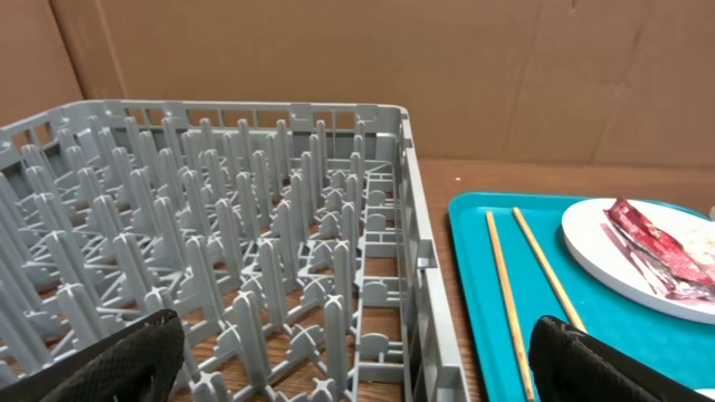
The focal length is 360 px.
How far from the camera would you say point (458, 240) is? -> 39.1 centimetres
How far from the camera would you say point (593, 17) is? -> 48.7 centimetres
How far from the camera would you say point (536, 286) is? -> 34.3 centimetres
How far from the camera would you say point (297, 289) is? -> 32.8 centimetres
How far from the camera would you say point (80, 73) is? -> 60.9 centimetres
